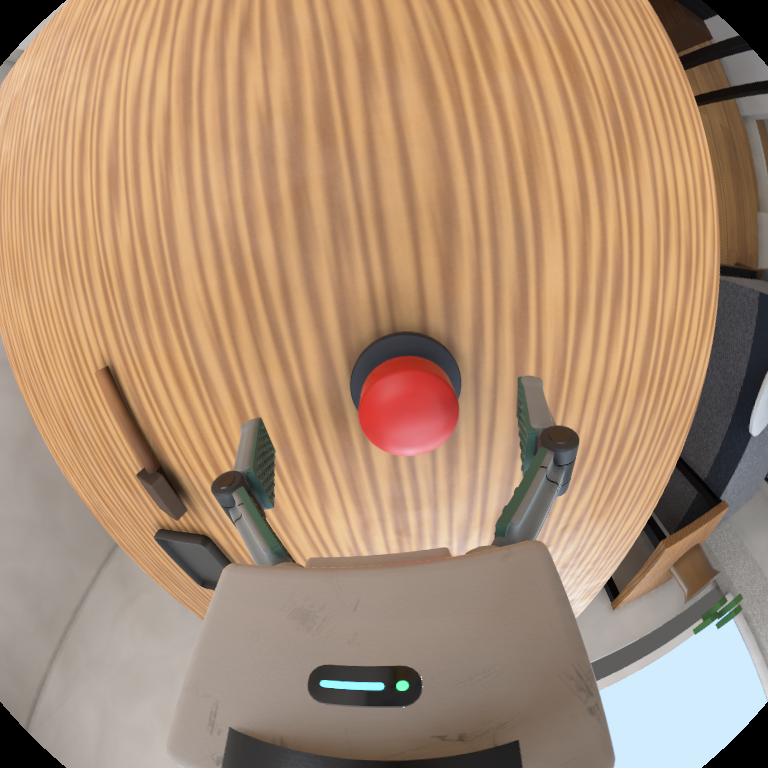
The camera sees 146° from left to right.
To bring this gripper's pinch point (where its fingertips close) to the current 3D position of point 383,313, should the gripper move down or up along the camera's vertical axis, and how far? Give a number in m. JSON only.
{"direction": "up", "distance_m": 0.059}

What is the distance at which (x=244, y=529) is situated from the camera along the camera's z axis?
9.2 centimetres

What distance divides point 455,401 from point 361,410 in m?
0.05

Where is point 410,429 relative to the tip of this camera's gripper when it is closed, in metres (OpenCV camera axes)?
(0.010, 0.005, -0.010)

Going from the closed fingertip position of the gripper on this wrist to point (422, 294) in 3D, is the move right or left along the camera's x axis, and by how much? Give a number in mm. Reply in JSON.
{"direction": "right", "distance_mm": 20}

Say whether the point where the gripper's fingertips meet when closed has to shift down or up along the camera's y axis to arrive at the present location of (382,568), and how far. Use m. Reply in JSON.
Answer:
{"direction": "down", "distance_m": 0.020}

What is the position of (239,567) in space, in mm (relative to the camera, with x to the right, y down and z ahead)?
(-34, 44, 56)

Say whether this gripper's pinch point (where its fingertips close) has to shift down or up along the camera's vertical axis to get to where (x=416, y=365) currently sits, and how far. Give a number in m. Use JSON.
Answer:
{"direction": "up", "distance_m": 0.027}

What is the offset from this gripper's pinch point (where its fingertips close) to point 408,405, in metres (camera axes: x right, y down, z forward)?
(0.009, -0.008, -0.016)

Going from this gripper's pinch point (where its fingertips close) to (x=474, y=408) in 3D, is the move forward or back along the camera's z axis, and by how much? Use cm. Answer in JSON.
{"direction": "forward", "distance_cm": 4.3}

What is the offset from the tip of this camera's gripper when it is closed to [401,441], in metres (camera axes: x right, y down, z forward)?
(0.006, 0.011, -0.007)

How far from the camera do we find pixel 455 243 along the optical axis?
0.15 meters

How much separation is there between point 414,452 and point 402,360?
49 millimetres

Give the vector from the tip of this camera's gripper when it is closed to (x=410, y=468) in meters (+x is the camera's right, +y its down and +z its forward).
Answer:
(0.018, 0.047, 0.066)

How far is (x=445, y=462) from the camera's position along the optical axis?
22.1 cm

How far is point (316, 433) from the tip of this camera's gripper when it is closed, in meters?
0.08

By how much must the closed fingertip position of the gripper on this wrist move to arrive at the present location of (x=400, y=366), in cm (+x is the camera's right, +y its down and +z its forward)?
(0.5, -2.6, -1.3)

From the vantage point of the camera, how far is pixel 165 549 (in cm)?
28.6

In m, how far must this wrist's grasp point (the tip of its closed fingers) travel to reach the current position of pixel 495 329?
0.09

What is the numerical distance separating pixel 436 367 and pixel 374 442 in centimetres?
5.1
